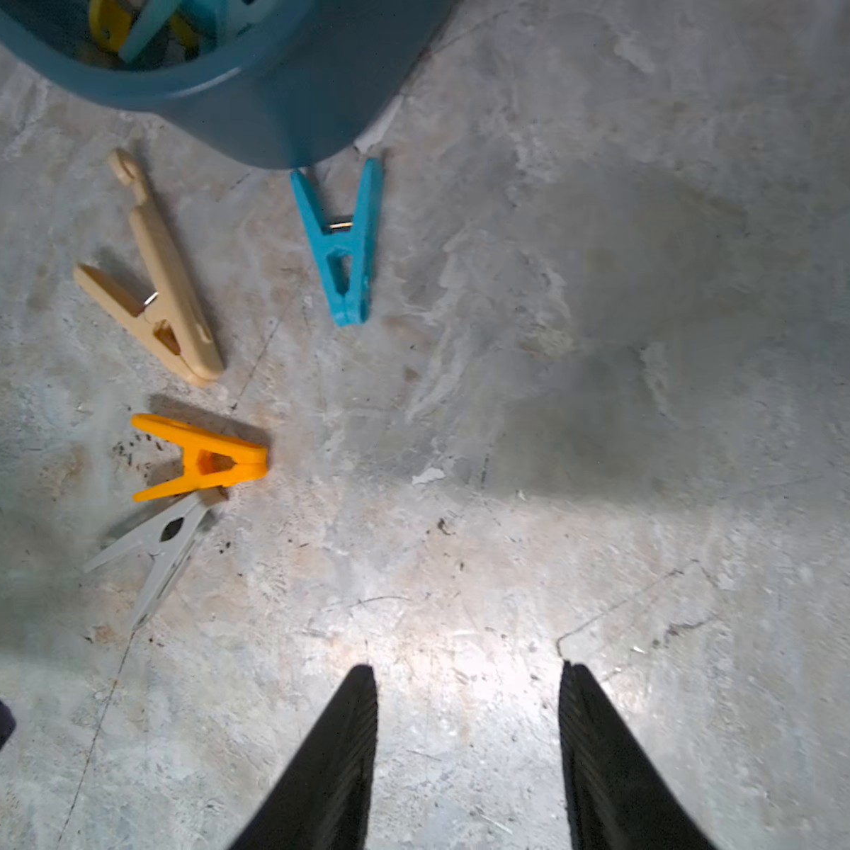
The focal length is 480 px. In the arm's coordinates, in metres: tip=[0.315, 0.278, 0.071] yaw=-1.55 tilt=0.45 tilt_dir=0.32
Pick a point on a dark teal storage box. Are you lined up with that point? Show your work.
Dark teal storage box: at (279, 98)
Going straight down, the gripper lands at: (484, 573)
Gap right in the image ≈ -0.047 m
Gap up in the image ≈ 0.122 m
Image right, in the arm's axes = (cos(yaw), sin(yaw)) = (cos(-1.55), sin(-1.55)) = (0.021, -1.000)
Image up, in the arm's axes = (-sin(yaw), cos(yaw)) = (1.000, 0.021)
Move = gap right × image right + gap up × image up = -0.047 × (0.021, -1.000) + 0.122 × (1.000, 0.021) = (0.121, 0.050) m
Goal = tip + move = (0.315, 0.278) + (0.121, 0.050) = (0.436, 0.328) m
Distance to move = √(0.121² + 0.050²) = 0.131 m
Lined up (within 0.02 m)? 0.131 ≥ 0.02, so no
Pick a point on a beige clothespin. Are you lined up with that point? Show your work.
Beige clothespin: at (166, 323)
Going straight down, the gripper lands at: (484, 573)
Gap right in the image ≈ -0.109 m
Gap up in the image ≈ 0.078 m
Image right, in the arm's axes = (cos(yaw), sin(yaw)) = (cos(-1.55), sin(-1.55)) = (0.021, -1.000)
Image up, in the arm's axes = (-sin(yaw), cos(yaw)) = (1.000, 0.021)
Move = gap right × image right + gap up × image up = -0.109 × (0.021, -1.000) + 0.078 × (1.000, 0.021) = (0.076, 0.111) m
Goal = tip + move = (0.315, 0.278) + (0.076, 0.111) = (0.391, 0.389) m
Distance to move = √(0.076² + 0.111²) = 0.135 m
Lined up (within 0.02 m)? 0.135 ≥ 0.02, so no
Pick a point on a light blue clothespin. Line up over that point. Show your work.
Light blue clothespin: at (341, 240)
Going straight down, the gripper lands at: (484, 573)
Gap right in the image ≈ -0.046 m
Gap up in the image ≈ 0.102 m
Image right, in the arm's axes = (cos(yaw), sin(yaw)) = (cos(-1.55), sin(-1.55)) = (0.021, -1.000)
Image up, in the arm's axes = (-sin(yaw), cos(yaw)) = (1.000, 0.021)
Move = gap right × image right + gap up × image up = -0.046 × (0.021, -1.000) + 0.102 × (1.000, 0.021) = (0.101, 0.048) m
Goal = tip + move = (0.315, 0.278) + (0.101, 0.048) = (0.416, 0.326) m
Distance to move = √(0.101² + 0.048²) = 0.112 m
Lined up before moving (within 0.02 m)? 0.112 ≥ 0.02, so no
